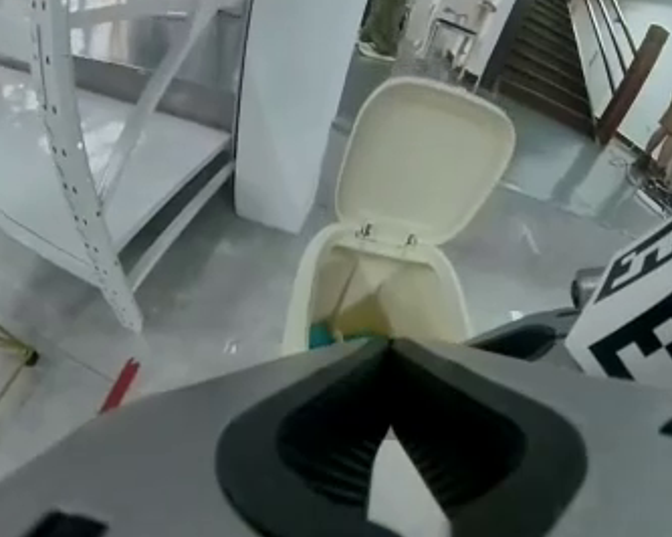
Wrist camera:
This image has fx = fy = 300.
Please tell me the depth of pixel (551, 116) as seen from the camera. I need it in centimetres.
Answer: 211.7 cm
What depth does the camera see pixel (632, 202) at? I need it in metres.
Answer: 1.158 m
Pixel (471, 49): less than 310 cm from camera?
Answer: yes
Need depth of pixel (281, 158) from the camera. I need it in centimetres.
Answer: 77.0 cm
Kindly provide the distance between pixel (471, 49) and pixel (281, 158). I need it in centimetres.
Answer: 224.5 cm
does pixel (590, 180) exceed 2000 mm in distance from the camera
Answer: no
